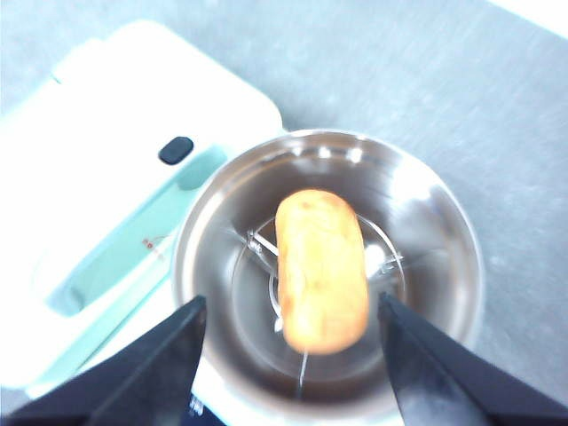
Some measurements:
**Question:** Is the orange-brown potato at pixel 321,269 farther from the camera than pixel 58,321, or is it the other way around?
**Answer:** Pixel 58,321

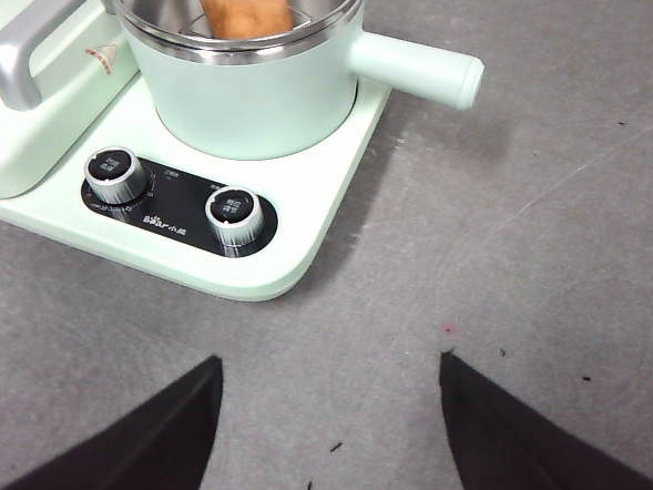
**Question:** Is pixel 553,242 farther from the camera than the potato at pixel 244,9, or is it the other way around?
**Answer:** Pixel 553,242

